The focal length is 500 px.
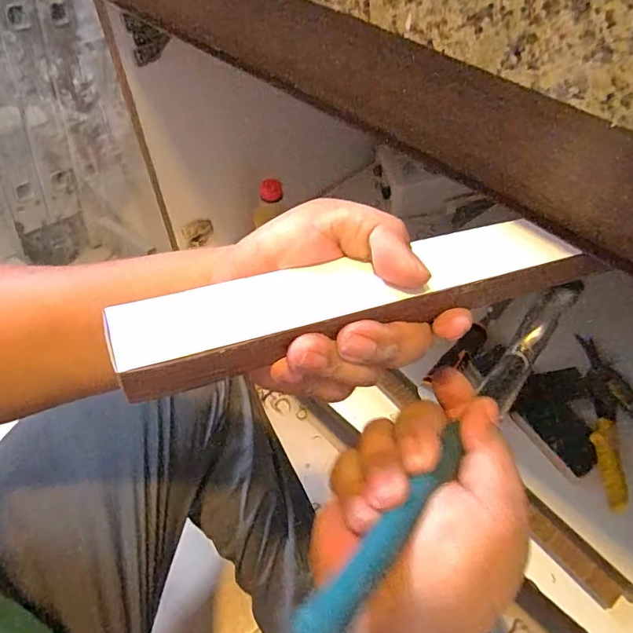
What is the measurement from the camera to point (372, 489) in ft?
0.670

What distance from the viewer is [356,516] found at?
203mm

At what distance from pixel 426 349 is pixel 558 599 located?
0.445 meters

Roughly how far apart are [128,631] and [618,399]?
1.836ft

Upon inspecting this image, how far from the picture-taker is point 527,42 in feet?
0.631

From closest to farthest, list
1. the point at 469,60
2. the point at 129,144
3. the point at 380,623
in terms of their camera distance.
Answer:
1. the point at 380,623
2. the point at 469,60
3. the point at 129,144

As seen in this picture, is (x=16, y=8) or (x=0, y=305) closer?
(x=0, y=305)

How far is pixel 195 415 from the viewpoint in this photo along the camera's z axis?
48.5 centimetres

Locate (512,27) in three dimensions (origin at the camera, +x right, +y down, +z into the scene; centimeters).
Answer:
(7.7, -11.3, 19.4)

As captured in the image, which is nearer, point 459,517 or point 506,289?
point 459,517

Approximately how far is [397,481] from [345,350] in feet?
0.189

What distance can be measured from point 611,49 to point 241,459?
0.445 metres

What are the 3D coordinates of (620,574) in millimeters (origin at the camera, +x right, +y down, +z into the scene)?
(306, 260, 498)

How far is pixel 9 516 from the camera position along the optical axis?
38.8cm

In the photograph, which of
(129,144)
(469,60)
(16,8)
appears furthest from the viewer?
(129,144)

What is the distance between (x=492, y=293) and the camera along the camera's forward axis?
0.795 ft

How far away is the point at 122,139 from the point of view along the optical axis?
2.088 feet

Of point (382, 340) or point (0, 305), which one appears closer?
point (382, 340)

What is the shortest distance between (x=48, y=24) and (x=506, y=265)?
21.49 inches

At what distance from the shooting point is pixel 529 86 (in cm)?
20.2

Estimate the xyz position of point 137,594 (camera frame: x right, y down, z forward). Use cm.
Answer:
(-13.9, 21.5, 38.2)

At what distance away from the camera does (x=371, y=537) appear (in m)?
0.191

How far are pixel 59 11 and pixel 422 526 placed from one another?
597 millimetres
